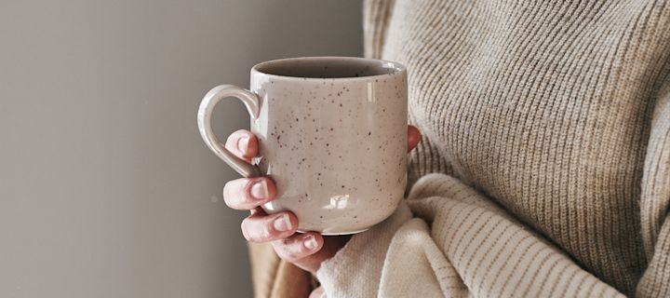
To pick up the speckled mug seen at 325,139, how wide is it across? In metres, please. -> ~0.112 metres
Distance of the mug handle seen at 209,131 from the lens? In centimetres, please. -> ~56.6 centimetres
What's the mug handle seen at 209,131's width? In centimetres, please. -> ~3.3 centimetres
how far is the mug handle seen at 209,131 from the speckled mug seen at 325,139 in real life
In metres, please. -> ~0.067 metres
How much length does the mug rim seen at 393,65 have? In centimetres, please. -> ~8.8 centimetres
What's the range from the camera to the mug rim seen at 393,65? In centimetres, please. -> ~59.3 centimetres
